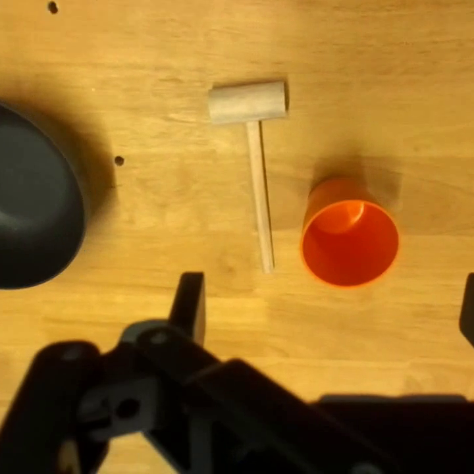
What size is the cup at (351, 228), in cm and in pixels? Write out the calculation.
Real size ≈ 9.2 cm
Edges: (340, 286), (361, 182)
Apparent size = sqrt((361 - 340)^2 + (286 - 182)^2) = 106 px
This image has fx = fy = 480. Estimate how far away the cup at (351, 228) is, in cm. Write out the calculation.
Depth = focal length * real size / apparent size = 480 * 9.2 / 106 = 41.7 cm
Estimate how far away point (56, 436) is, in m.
0.083
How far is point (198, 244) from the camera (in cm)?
48.1
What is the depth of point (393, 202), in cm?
45.0
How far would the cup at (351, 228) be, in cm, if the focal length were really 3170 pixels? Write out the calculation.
Depth = focal length * real size / apparent size = 3170 * 9.2 / 106 = 275.1 cm
